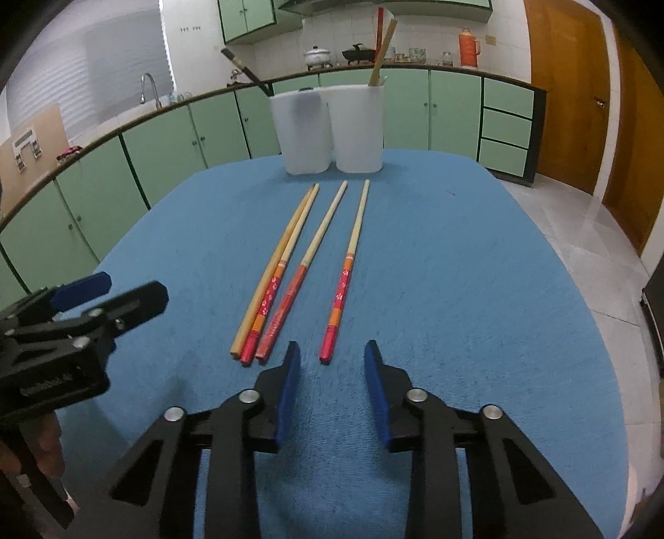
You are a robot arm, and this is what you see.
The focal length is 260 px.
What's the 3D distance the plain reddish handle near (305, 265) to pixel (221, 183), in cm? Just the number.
29.2
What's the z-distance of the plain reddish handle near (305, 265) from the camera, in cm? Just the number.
18.8
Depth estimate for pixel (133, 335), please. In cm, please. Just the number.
16.0
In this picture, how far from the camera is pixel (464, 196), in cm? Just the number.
25.6
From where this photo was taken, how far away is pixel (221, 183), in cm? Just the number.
37.4
